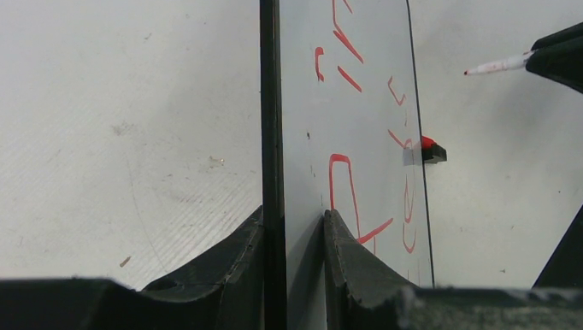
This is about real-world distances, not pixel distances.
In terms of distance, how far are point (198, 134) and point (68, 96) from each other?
13.1 cm

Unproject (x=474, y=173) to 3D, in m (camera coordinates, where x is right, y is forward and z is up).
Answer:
(0.208, 0.409, -0.010)

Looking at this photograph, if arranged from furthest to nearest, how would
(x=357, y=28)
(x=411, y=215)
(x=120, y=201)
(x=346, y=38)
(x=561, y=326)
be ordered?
(x=120, y=201)
(x=411, y=215)
(x=357, y=28)
(x=346, y=38)
(x=561, y=326)

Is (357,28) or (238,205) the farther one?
(238,205)

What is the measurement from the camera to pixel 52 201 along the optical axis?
1.159 ft

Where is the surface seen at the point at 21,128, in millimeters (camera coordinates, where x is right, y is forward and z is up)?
(-256, 364, 34)

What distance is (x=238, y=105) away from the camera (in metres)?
0.39

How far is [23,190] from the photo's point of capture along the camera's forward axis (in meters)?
0.35

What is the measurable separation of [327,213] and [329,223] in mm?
11

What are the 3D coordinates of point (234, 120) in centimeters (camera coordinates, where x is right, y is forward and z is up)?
(-5.8, 38.8, 4.5)

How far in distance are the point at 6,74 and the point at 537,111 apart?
581 millimetres

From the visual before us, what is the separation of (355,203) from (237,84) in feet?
0.84

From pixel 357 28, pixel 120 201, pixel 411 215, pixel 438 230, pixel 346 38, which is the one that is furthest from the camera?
pixel 438 230

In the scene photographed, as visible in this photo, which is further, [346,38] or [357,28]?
[357,28]

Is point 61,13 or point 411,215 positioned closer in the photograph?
point 411,215

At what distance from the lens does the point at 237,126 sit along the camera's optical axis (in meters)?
0.39

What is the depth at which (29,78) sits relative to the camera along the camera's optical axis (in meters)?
0.37

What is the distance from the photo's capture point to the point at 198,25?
405mm

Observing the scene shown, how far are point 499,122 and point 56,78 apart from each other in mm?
482

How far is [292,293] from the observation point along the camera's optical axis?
11.6cm

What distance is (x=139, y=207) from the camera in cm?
36.0

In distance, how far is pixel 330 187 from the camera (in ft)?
0.51

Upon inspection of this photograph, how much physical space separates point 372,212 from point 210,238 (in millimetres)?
204
